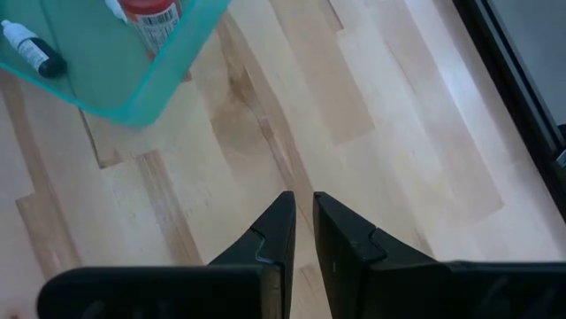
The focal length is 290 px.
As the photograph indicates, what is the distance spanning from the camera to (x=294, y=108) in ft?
0.807

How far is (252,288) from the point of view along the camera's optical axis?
3.6 cm

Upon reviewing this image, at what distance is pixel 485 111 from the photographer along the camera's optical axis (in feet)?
0.912

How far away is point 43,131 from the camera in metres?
0.210

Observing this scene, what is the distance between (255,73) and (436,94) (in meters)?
0.172

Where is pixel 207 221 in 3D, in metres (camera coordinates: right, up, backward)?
(-0.056, -0.047, -0.219)

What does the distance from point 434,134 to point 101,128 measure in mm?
281

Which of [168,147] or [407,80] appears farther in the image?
[407,80]

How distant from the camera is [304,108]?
24.7 centimetres

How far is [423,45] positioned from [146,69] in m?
0.254

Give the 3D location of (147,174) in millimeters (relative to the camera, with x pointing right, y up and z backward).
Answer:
(-102, -11, -217)

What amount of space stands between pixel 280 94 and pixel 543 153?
257 mm

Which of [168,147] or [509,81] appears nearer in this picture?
[168,147]

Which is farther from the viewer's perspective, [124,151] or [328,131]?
[328,131]

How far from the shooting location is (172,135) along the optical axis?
22.5 cm

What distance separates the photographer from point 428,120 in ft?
0.872

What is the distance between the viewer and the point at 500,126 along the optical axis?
10.94 inches

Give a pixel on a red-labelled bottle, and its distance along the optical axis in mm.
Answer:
[151, 17], 166 mm
